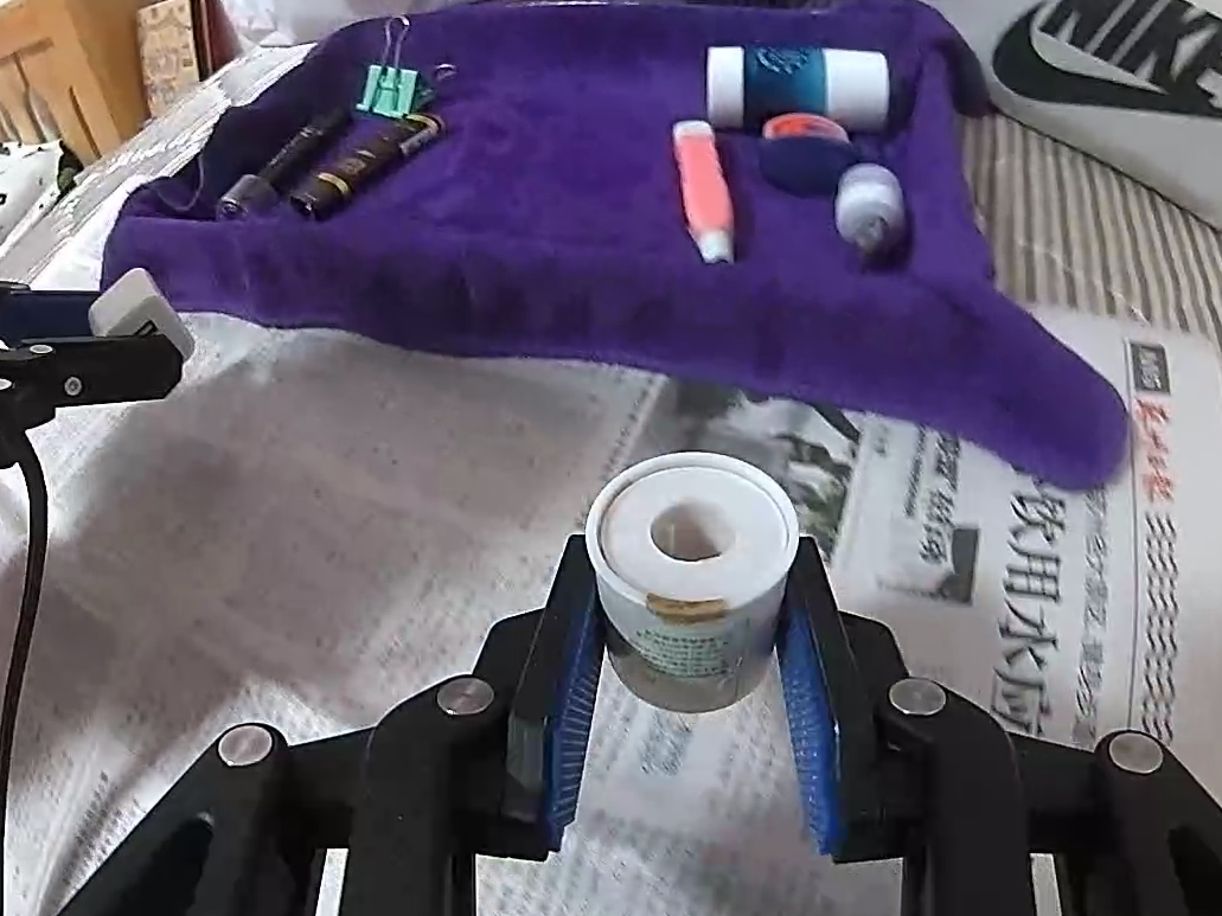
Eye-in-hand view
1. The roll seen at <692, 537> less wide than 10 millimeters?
Nope.
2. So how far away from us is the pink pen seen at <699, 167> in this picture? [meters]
Its depth is about 0.264 meters.
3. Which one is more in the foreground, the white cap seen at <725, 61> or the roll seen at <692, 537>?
That would be the roll.
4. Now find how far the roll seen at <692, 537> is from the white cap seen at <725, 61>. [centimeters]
They're about 23.5 centimeters apart.
